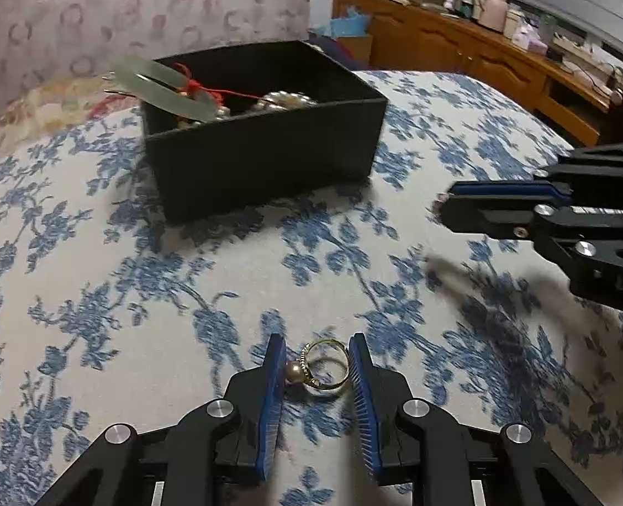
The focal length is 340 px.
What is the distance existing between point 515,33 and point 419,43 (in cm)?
49.6

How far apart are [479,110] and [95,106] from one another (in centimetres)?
109.7

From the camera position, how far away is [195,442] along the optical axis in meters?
0.066

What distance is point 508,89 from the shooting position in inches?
42.82

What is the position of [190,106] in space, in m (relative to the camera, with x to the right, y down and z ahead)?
(-0.064, -0.077, 0.160)

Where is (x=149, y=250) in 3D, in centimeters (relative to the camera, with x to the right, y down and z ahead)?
(-8.4, -0.2, 16.2)

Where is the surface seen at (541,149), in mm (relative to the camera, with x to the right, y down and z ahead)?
(241, -110, 286)

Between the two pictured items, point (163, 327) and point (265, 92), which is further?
point (265, 92)

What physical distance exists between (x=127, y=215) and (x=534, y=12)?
197.3cm

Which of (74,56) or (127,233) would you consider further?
(74,56)

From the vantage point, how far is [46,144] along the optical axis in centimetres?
22.6

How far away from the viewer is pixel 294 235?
176mm

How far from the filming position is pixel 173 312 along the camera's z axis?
141mm

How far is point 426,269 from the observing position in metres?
0.168

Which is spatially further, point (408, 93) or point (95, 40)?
point (95, 40)

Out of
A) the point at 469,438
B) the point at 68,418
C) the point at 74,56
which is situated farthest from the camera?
the point at 74,56

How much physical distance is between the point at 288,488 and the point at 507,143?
12.78 inches

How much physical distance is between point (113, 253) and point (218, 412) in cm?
12.2

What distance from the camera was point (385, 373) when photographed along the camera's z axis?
0.096 meters

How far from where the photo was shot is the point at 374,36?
1628mm

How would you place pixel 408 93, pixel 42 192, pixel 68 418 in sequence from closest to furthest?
pixel 68 418 → pixel 42 192 → pixel 408 93

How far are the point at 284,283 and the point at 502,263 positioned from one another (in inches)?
4.94

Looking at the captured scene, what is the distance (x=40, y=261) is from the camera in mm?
150
